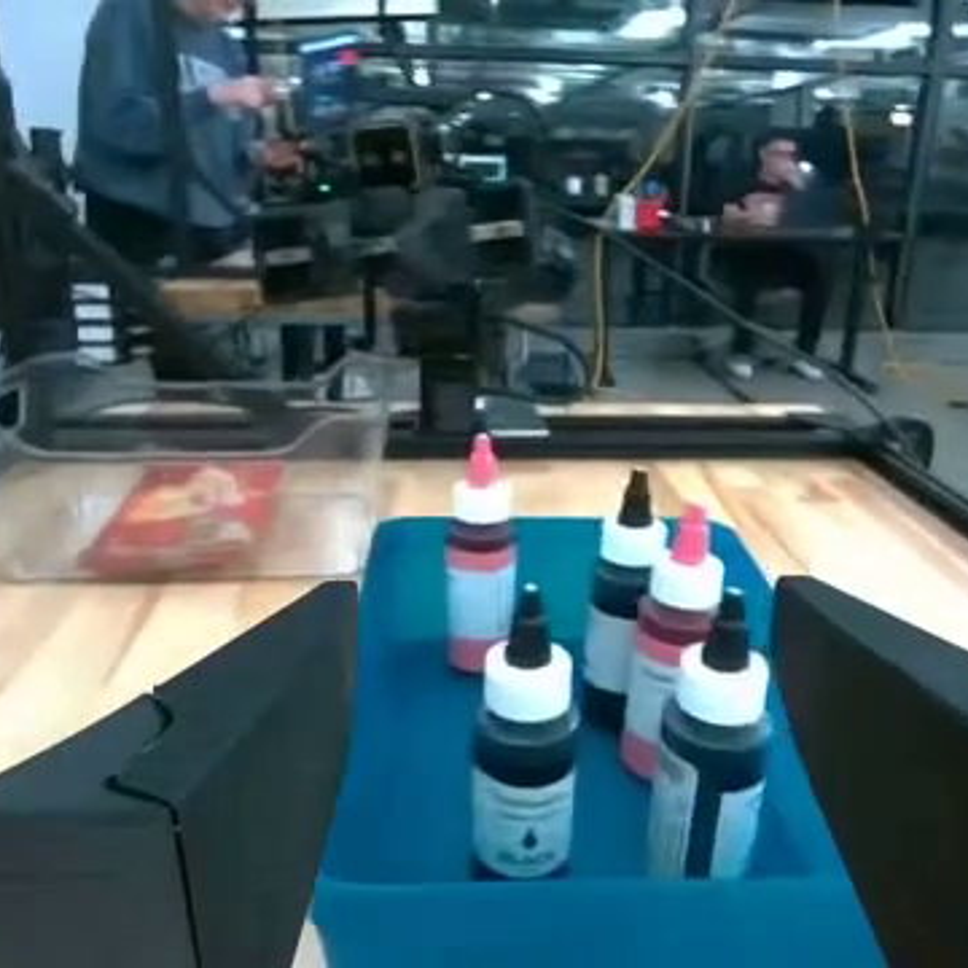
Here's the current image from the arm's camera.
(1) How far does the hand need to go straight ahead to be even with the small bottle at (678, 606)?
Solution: Still 196 millimeters.
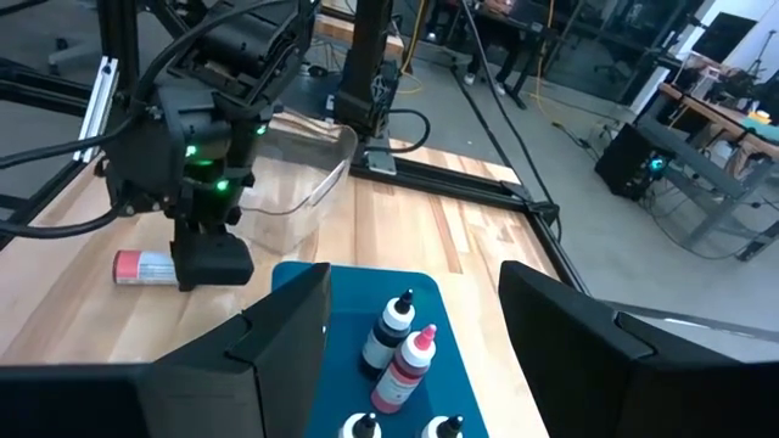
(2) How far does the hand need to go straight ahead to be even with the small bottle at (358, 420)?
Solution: Still 109 millimeters.
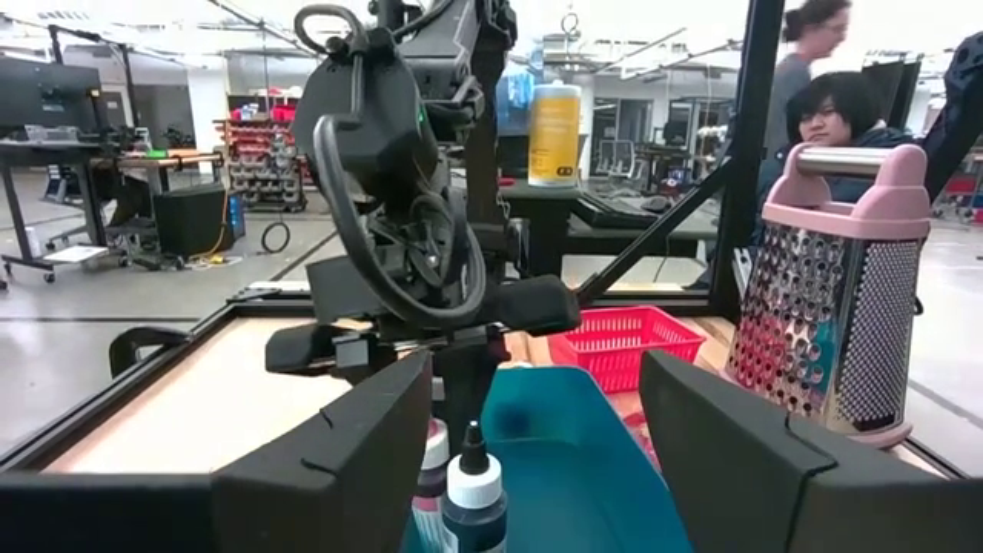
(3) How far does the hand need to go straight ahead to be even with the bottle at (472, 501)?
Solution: Still 90 millimeters.
